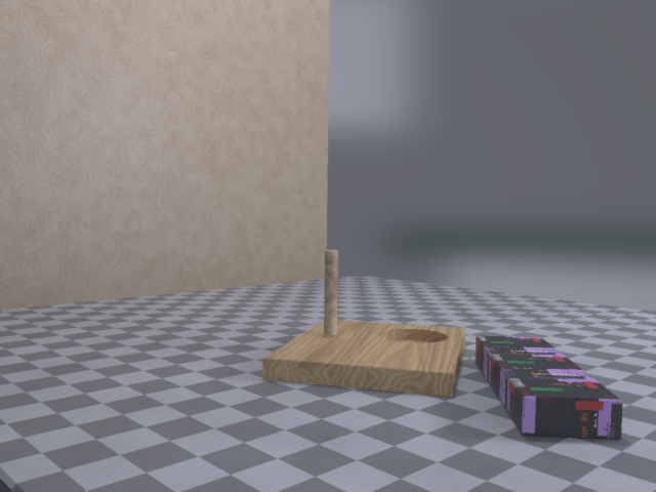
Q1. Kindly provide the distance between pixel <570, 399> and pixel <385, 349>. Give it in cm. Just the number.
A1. 15.2

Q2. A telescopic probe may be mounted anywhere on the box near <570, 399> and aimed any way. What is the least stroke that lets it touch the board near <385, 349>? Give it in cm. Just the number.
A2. 1.0

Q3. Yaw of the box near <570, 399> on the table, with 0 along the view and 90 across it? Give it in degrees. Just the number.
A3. 4

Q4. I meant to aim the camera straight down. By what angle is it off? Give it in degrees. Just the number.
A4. 86

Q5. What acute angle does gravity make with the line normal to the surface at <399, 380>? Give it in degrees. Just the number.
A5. 90

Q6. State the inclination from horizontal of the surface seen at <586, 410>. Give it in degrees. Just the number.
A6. 90

